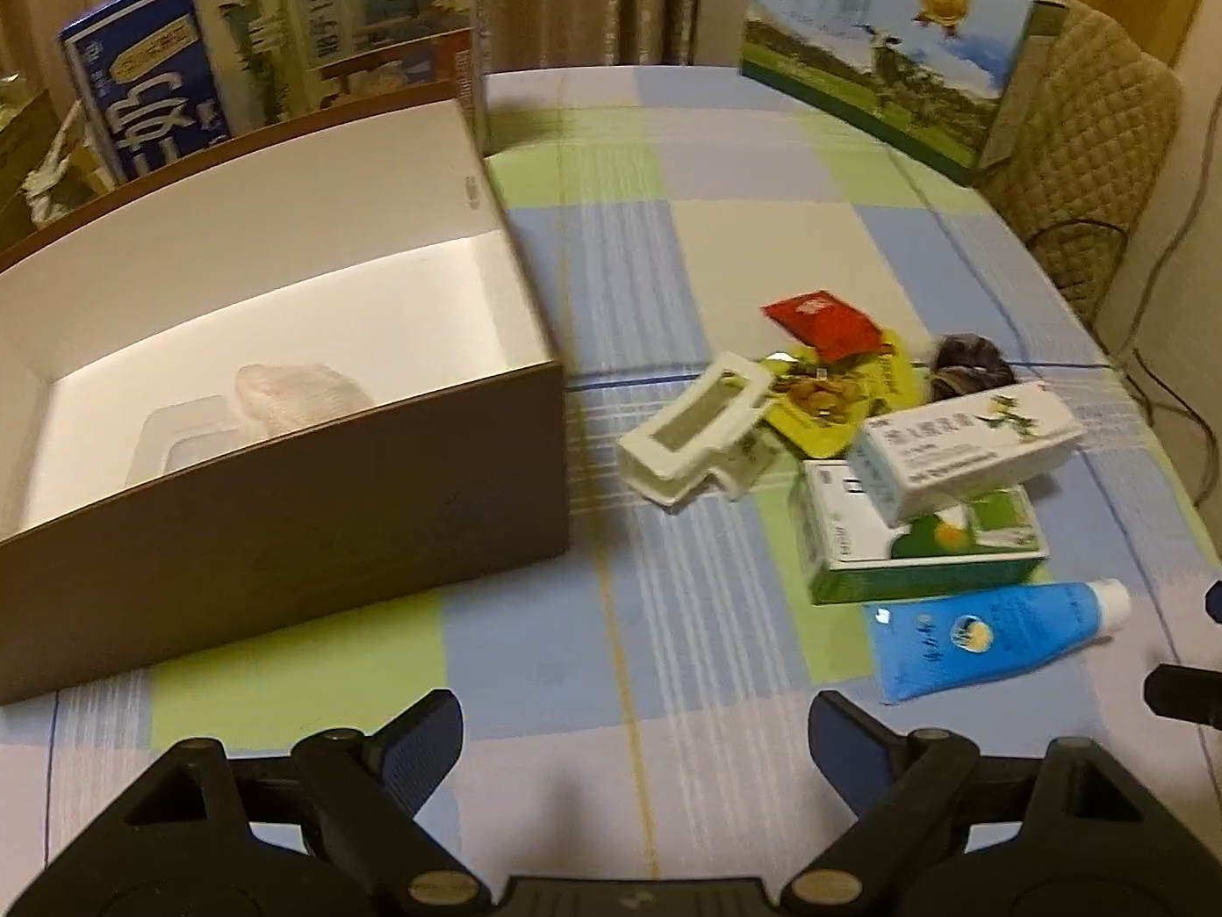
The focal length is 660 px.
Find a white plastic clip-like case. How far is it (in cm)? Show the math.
Pixel: (697, 429)
Edges: (674, 400), (748, 488)
Apparent span = sqrt((748 - 674)^2 + (488 - 400)^2) = 115 px
True span ≈ 5.3 cm
Distance from the camera = focal length * true span / apparent span = 660 * 5.3 / 115 = 30.4 cm
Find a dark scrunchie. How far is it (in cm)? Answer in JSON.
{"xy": [969, 363], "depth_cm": 32.5}
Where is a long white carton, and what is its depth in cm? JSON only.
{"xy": [969, 446], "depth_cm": 25.4}
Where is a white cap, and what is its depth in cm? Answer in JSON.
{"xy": [1113, 607], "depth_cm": 24.9}
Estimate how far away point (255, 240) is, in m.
0.321
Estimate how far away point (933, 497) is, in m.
0.254
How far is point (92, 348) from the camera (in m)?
0.318
